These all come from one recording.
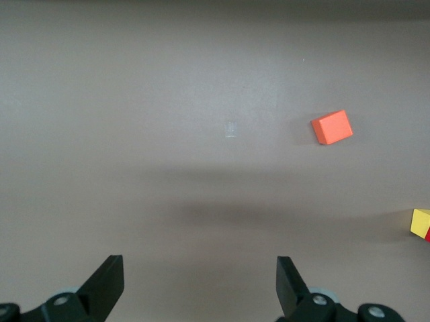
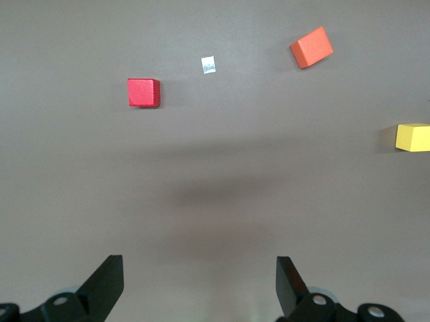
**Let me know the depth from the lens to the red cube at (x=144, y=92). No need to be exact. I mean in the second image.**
Somewhere near 48 centimeters.

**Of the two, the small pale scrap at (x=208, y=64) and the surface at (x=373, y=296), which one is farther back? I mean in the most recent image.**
The more distant is the surface at (x=373, y=296).

